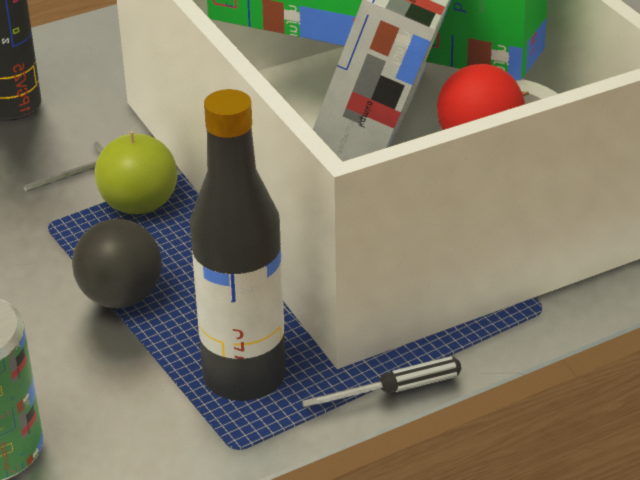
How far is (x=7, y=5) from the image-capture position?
136.9cm

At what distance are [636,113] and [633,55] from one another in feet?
0.244

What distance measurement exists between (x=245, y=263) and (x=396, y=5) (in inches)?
8.73

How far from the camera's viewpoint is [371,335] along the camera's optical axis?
3.841 feet

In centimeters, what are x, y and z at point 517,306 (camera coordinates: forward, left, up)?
(122.5, -14.8, -5.0)

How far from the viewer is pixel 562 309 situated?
4.017 feet

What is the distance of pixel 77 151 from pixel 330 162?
38.5 cm

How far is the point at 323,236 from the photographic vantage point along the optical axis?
3.670 ft

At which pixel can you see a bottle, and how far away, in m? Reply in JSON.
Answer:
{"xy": [237, 260], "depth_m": 1.071}

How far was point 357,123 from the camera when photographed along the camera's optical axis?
1.199 metres

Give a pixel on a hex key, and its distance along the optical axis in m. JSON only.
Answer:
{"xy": [64, 174], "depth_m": 1.366}

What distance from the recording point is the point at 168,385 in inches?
45.89

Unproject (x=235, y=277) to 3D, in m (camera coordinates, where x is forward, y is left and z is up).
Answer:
(1.080, 0.056, -0.025)

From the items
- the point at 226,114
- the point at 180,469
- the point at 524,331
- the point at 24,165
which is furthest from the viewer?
the point at 24,165

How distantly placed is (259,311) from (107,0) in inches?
76.98

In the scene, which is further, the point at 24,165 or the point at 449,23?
the point at 24,165

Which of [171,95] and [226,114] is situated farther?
[171,95]

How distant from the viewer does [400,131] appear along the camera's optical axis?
140.7 cm

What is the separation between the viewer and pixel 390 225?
1118 mm
